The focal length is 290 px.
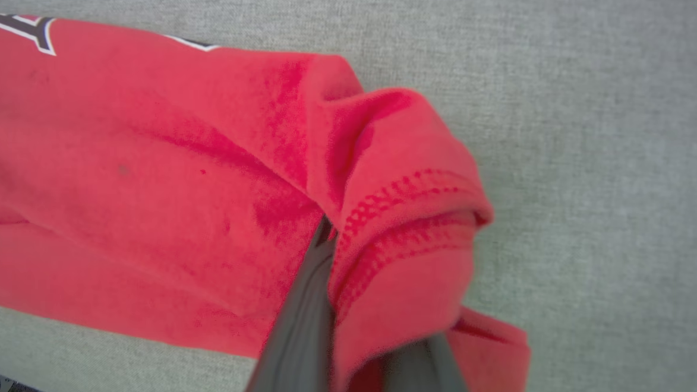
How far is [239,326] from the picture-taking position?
0.412ft

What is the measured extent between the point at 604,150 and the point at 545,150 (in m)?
0.02

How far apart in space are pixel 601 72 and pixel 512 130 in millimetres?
39

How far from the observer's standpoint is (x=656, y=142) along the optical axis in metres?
0.10

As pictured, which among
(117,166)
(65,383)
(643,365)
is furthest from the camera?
(65,383)

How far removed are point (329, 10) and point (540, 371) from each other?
0.533 feet

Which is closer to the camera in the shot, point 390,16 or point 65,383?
point 390,16

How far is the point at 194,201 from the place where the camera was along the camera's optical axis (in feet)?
0.40

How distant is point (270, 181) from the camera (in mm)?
113

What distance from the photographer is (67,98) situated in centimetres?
12.8

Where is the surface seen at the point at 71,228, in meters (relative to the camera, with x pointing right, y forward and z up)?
(-0.126, 0.129, -0.015)

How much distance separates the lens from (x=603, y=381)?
0.10 m

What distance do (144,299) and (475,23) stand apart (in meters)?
0.18

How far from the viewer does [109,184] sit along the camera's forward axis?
0.415ft

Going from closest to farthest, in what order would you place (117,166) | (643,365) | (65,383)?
(643,365), (117,166), (65,383)

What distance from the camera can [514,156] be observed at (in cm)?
10.6

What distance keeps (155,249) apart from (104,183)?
38 millimetres

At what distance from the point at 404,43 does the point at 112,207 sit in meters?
0.14

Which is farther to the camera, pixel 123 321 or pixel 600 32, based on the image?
pixel 123 321

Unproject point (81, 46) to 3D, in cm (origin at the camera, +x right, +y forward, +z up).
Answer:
(-11.8, 12.2, 6.6)

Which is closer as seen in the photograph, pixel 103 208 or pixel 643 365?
pixel 643 365

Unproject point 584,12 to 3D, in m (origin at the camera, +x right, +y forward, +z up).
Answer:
(0.090, 0.103, 0.070)

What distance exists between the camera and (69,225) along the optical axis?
12.9 centimetres
